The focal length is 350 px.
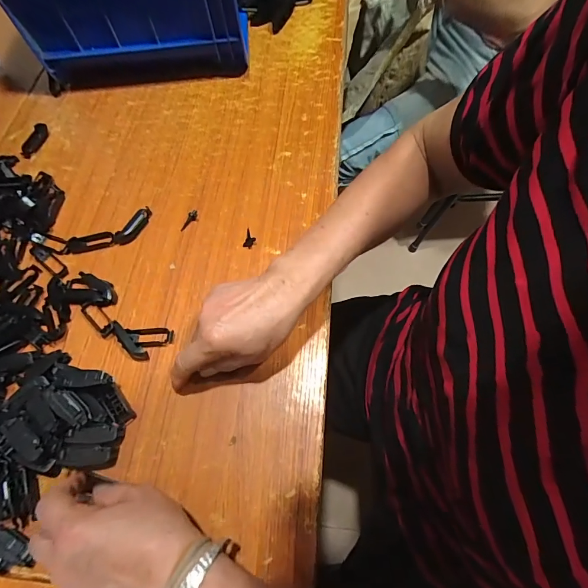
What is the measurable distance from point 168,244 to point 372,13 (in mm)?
655

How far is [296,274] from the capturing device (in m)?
0.320

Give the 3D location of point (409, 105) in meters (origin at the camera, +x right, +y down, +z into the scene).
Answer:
(0.222, -0.361, 0.676)

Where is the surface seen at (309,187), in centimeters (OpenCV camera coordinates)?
(2.1, -13.9, 46.1)

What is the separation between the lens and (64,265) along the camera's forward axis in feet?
1.407

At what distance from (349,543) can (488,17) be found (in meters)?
0.979

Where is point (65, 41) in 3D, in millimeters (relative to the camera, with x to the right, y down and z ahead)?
(-320, -354, 505)

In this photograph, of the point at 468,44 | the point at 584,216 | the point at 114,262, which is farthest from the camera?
the point at 468,44

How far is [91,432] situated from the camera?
33.2 cm

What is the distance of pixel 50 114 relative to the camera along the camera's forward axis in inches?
21.32

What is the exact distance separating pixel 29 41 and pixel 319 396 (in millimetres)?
618

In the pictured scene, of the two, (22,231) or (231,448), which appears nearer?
(231,448)

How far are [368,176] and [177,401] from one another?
0.979ft

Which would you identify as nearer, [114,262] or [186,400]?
[186,400]

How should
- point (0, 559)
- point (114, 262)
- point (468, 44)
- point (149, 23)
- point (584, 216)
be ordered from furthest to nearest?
1. point (468, 44)
2. point (149, 23)
3. point (114, 262)
4. point (0, 559)
5. point (584, 216)

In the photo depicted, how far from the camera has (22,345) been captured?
14.88 inches

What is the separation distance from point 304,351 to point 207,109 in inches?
15.67

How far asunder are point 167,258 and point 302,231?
0.548 ft

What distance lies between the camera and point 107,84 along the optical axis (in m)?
0.578

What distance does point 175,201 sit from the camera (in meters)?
0.466

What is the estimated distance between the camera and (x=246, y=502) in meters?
0.315

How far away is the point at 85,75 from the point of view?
55.2 cm

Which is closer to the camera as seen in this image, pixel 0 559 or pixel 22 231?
pixel 0 559
